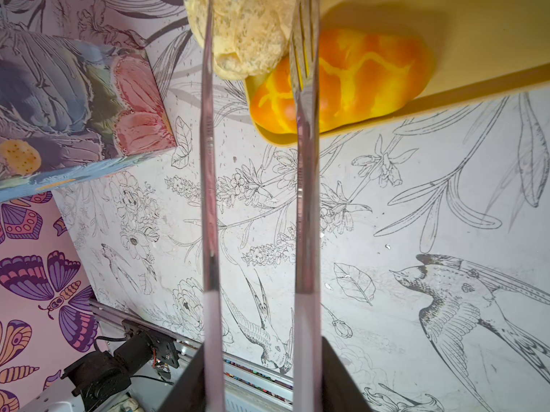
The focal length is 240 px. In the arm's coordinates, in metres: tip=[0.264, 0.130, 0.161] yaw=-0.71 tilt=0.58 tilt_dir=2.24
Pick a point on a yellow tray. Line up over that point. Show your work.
Yellow tray: pixel (504, 46)
Spot straight below the gripper: (361, 219)
Error right in the image ≈ 0.064 m
Error up in the image ≈ 0.116 m
Image right, in the arm's axes = (cos(yaw), sin(yaw)) = (cos(-0.71), sin(-0.71)) = (0.758, -0.652)
Image up, in the arm's axes = (-sin(yaw), cos(yaw)) = (0.652, 0.758)
Move = error right × image right + error up × image up = 0.064 × (0.758, -0.652) + 0.116 × (0.652, 0.758) = (0.124, 0.046) m
Goal = tip + move = (0.264, 0.130) + (0.124, 0.046) = (0.388, 0.176) m
Length of the move = √(0.124² + 0.046²) = 0.132 m
Lined up to begin with (within 0.02 m)? 0.132 ≥ 0.02, so no
